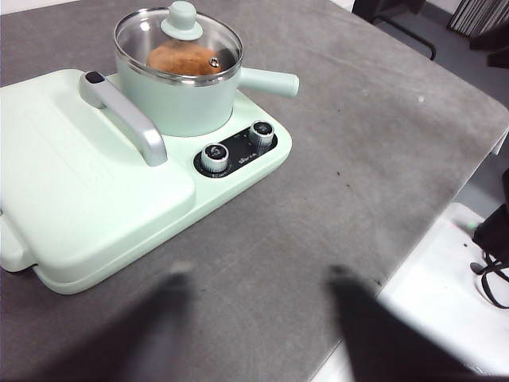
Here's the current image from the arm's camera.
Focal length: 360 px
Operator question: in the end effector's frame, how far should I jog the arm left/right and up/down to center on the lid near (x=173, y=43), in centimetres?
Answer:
Left by 10.6 cm; up by 8.5 cm.
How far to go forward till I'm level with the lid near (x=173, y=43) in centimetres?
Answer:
36.7 cm.
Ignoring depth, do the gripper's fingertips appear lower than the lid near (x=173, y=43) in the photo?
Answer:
Yep.
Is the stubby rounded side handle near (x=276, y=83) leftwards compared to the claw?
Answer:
Nope.
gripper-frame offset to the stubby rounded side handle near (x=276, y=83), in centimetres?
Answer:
Right by 2.0 cm; up by 3.7 cm; forward by 40.5 cm.
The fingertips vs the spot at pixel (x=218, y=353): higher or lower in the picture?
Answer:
Higher.
